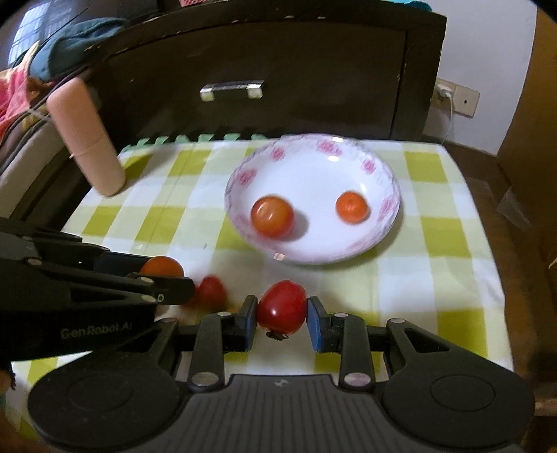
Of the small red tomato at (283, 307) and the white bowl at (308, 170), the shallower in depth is the small red tomato.
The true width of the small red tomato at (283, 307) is 3cm.
